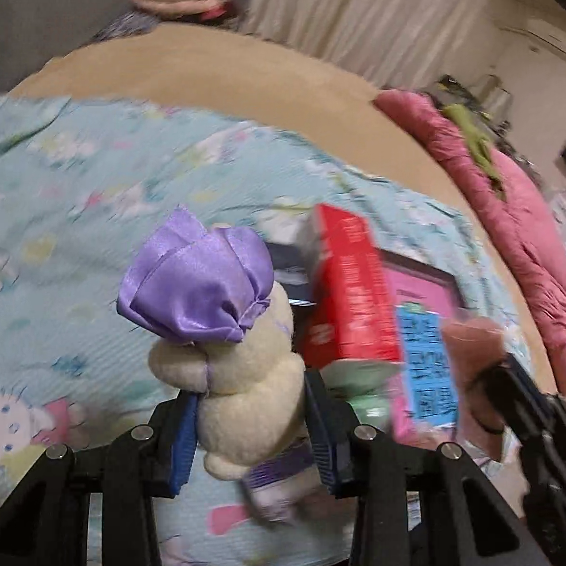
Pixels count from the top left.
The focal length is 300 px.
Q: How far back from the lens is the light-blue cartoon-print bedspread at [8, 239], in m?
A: I'd estimate 0.236 meters.
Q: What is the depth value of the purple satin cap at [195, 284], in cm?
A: I'd say 8.6 centimeters.
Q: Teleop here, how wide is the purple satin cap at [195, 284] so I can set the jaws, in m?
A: Just about 0.047 meters.
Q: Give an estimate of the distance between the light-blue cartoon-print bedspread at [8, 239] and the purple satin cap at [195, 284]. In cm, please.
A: It comes to 30.3 centimeters.
